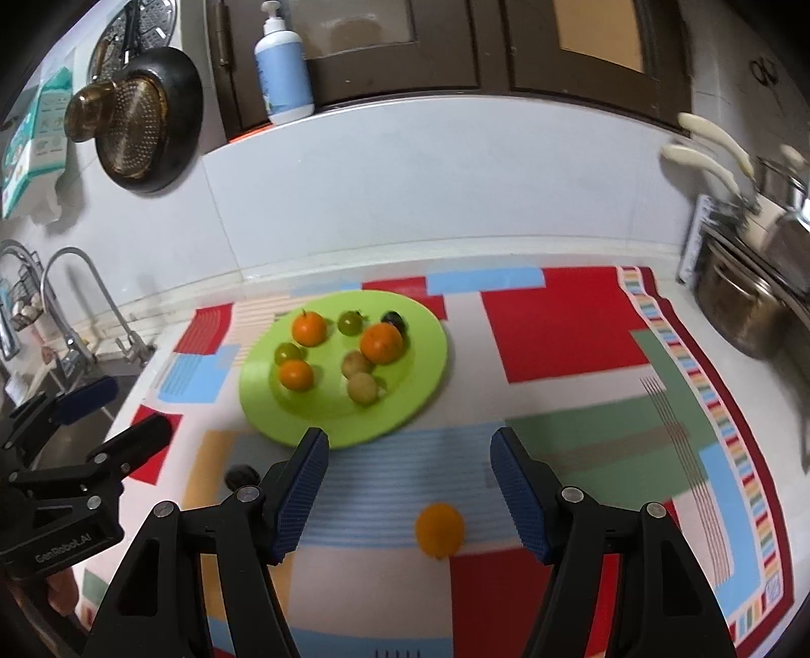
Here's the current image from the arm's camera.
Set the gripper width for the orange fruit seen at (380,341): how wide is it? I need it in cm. 3.9 cm.
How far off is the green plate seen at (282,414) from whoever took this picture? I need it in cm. 26.2 cm.
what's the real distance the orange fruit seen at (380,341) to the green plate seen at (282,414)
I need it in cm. 11.4 cm.
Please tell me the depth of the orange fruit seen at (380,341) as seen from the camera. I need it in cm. 28.7 cm.
